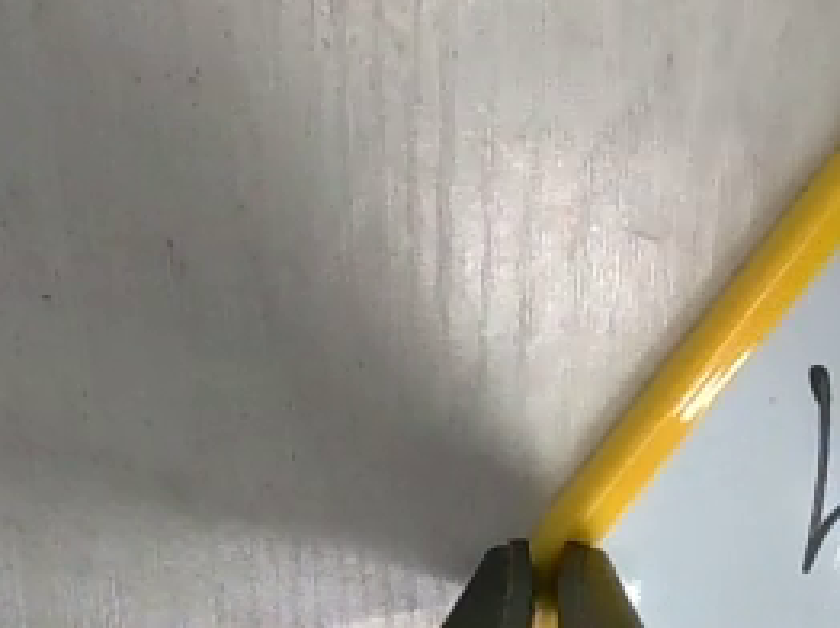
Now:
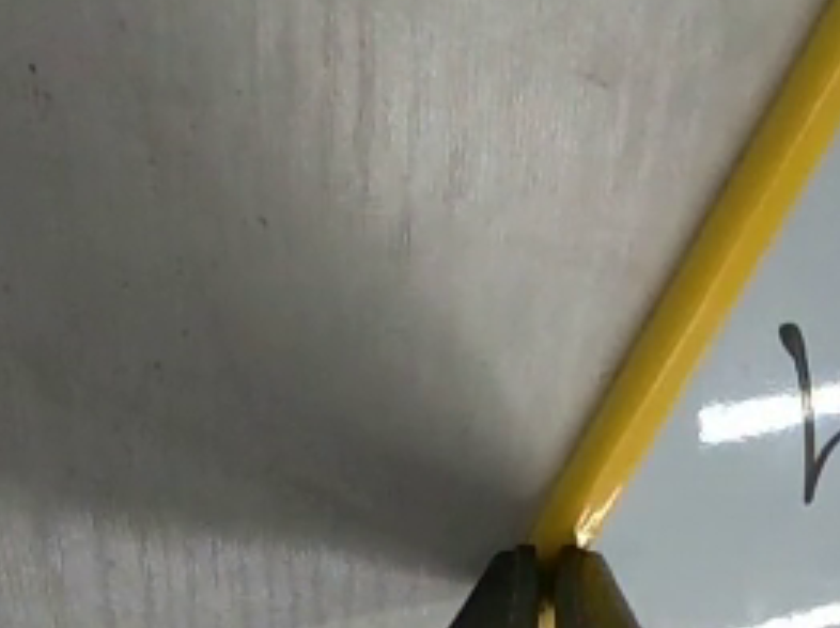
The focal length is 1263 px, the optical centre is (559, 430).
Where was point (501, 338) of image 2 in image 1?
[571, 459]
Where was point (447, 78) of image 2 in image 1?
[513, 239]
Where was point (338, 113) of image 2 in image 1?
[421, 271]
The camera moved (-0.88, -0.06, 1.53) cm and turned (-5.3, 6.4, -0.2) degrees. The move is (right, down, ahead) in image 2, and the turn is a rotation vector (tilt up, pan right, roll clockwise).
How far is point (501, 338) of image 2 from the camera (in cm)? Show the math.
Match in image 1: (571, 459)
Lens distortion: small
Corrected for the turn = (571, 459) rotated by (5.3, -6.4, 0.2) degrees = (429, 342)
Shift in x = 429 − 501 = -72 px
Pixels from centre = 429 − 559 = -130 px
Depth = (focal length × move right − pixels from centre × move ahead) / shift = (1263 × (-0.88) − (-130) × 1.53) / (-72) = (-1111.44 − (-198.9)) / (-72) = -912.54 / (-72) = 12.7 cm
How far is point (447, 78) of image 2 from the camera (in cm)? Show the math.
Match in image 1: (513, 239)
Lens distortion: small
Corrected for the turn = (513, 239) rotated by (5.3, -6.4, 0.2) degrees = (369, 114)
Shift in x = 369 − 447 = -78 px
Pixels from centre = 369 − 559 = -190 px
Depth = (focal length × move right − pixels from centre × move ahead) / shift = (1263 × (-0.88) − (-190) × 1.53) / (-78) = (-1111.44 − (-290.7)) / (-78) = -820.74 / (-78) = 10.5 cm
